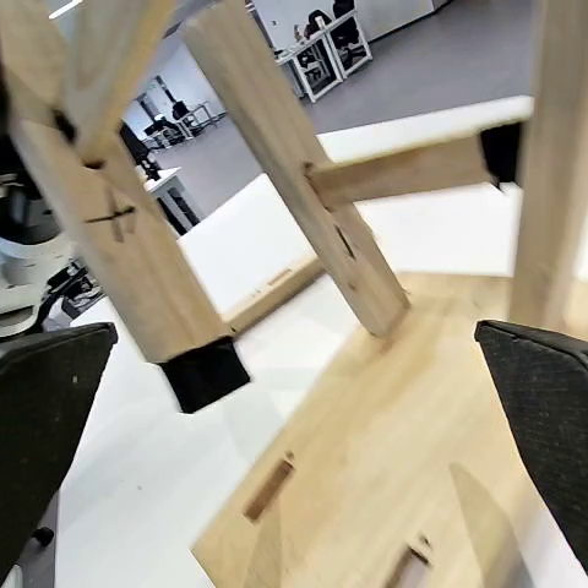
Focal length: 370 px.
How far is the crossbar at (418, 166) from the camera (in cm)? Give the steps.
True size ~ 2.3 cm
Endpoints: (413, 144), (424, 192)
Size in the image = sqrt((424 - 413)**2 + (192 - 144)**2) = 49 px
Depth = focal length * true size / size in the image = 370 * 2.3 / 49 = 17.4 cm
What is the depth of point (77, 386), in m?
0.080
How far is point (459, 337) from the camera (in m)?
0.221
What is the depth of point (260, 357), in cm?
36.5
